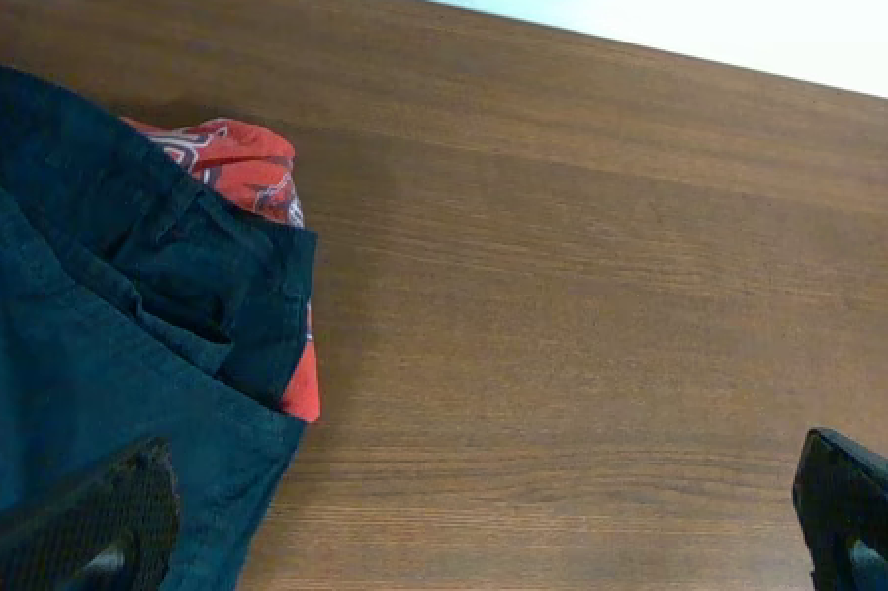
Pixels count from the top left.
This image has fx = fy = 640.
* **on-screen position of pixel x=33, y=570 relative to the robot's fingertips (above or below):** below
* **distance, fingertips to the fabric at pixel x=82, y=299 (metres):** 0.290
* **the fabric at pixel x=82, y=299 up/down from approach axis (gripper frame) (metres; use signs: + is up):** -0.089
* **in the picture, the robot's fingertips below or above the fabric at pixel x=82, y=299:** below
